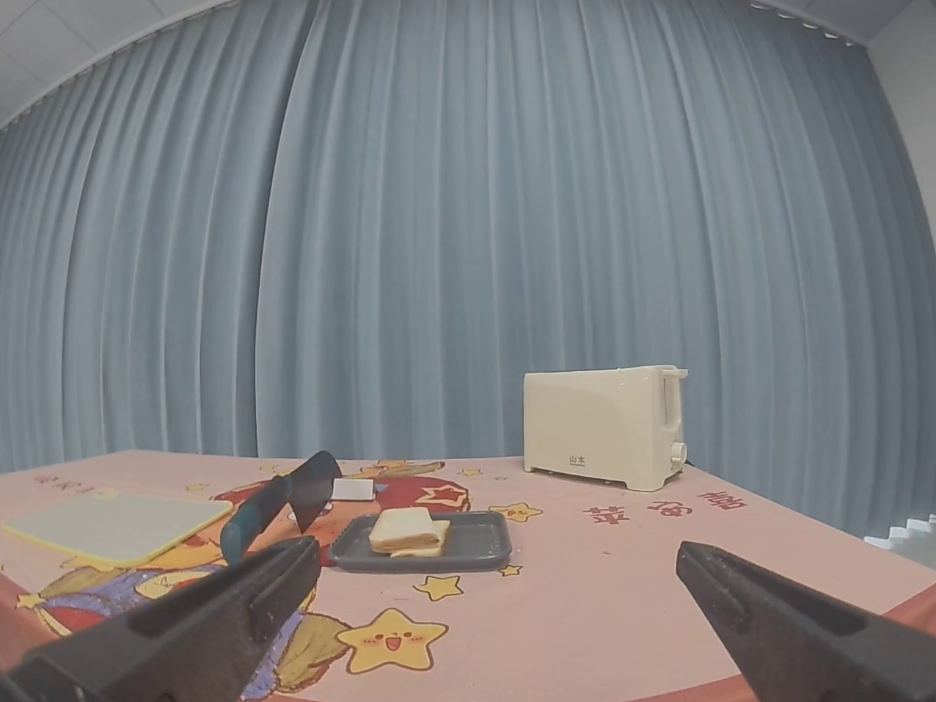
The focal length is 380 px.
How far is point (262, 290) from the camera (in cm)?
115.0
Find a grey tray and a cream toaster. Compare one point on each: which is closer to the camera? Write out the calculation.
Grey tray: pixel (474, 544), depth: about 32.1 cm
Cream toaster: pixel (592, 423), depth: about 50.6 cm
Comparison: 32.1 < 50.6
Answer: grey tray
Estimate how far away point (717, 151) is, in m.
1.207
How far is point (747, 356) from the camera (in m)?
1.198
